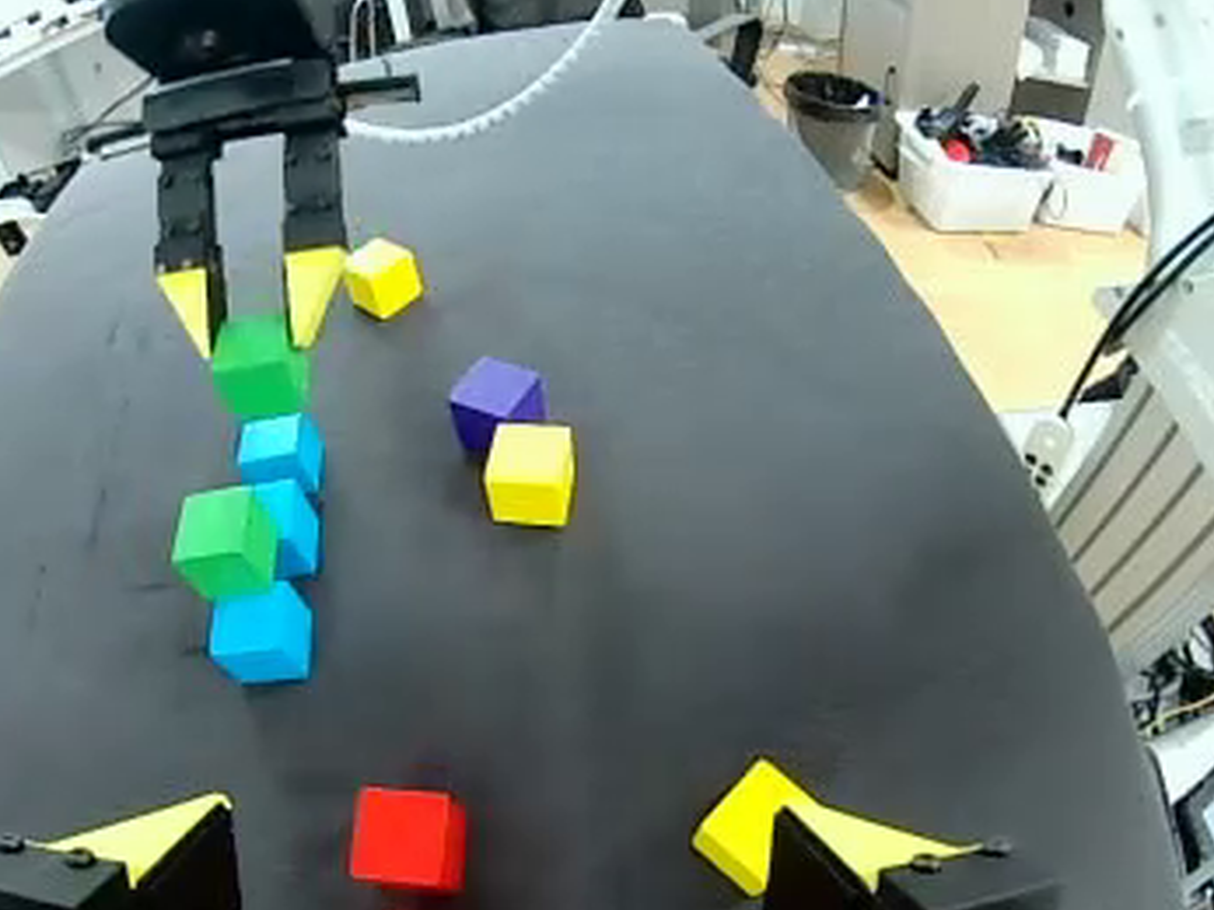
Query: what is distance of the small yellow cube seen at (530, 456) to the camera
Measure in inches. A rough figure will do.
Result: 11 inches from the camera.
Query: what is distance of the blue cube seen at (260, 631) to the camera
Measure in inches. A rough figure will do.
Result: 10 inches from the camera.
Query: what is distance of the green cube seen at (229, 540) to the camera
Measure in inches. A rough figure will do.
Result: 10 inches from the camera.
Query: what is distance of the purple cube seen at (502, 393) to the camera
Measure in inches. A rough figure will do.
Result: 12 inches from the camera.
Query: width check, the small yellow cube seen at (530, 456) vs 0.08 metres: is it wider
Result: No.
